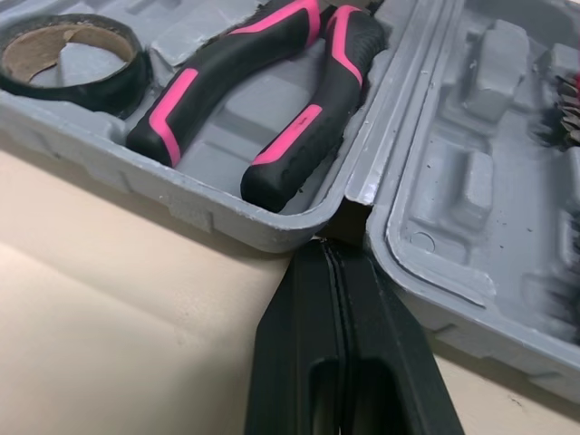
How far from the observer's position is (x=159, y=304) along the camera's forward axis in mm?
88

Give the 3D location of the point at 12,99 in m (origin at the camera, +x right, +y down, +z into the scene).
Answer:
(-0.065, -0.028, 0.081)

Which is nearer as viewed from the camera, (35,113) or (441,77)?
(35,113)

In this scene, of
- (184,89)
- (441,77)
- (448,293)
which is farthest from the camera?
(441,77)

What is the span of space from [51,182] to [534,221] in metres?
0.15

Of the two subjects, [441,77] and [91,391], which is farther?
[441,77]

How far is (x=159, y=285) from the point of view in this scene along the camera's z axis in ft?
0.30

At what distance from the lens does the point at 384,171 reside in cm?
8.8

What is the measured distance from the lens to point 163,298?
89mm

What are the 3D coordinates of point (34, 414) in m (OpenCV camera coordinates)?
(-0.054, 0.041, 0.073)

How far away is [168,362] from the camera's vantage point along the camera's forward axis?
0.270ft

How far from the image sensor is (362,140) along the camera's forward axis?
92 millimetres

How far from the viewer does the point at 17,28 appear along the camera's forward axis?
0.329ft

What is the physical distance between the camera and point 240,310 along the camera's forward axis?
9.0 centimetres

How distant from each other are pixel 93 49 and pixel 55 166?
0.04 m

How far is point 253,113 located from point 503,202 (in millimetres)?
86

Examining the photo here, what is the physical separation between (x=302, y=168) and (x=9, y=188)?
0.266 feet

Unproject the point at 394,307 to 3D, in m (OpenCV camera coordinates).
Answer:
(0.019, 0.016, 0.066)

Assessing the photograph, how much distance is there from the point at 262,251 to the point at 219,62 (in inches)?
2.22

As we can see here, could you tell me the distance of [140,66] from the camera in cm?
10.5

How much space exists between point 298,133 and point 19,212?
0.08 metres

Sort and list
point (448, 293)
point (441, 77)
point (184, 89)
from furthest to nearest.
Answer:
1. point (441, 77)
2. point (184, 89)
3. point (448, 293)
